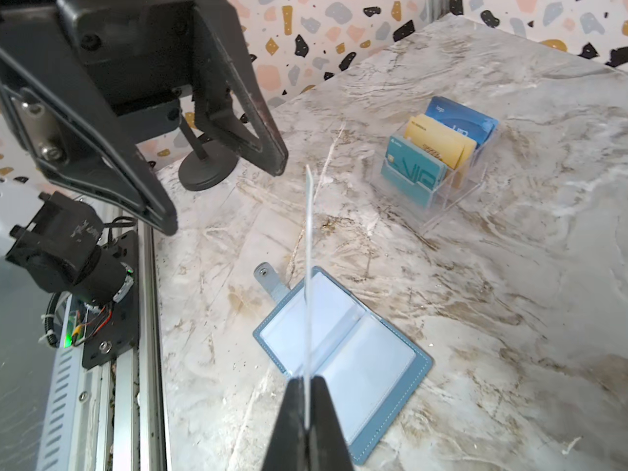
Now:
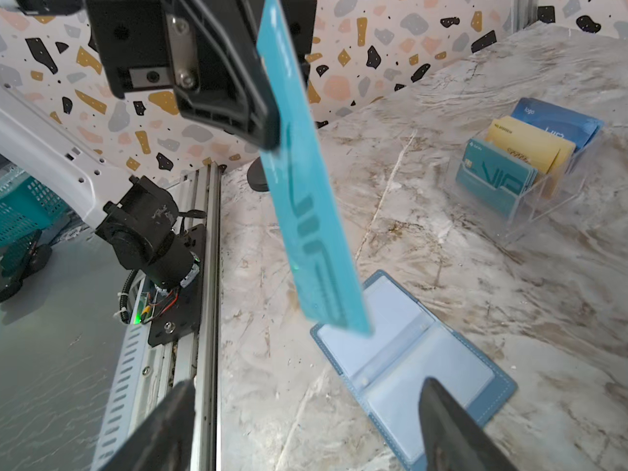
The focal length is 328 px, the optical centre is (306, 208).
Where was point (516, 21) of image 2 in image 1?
[431, 11]
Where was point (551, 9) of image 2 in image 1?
[459, 2]
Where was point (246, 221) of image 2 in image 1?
[181, 224]
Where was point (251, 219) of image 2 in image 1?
[186, 221]
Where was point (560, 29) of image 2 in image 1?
[467, 22]
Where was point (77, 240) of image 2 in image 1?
out of view
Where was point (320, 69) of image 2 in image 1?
[248, 58]
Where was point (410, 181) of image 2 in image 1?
[340, 175]
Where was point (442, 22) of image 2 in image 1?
[365, 11]
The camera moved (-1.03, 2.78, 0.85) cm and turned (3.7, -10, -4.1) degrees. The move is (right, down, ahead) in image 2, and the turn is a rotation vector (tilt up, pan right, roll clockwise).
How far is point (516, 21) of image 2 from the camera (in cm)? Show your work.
Same point in image 1: (431, 11)
Lens distortion: small, but non-square pixels can throw off triangulation
Depth ≈ 68.7 cm
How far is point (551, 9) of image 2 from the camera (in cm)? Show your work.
Same point in image 1: (459, 2)
Lens distortion: small, but non-square pixels can throw off triangulation
Depth ≈ 63.7 cm
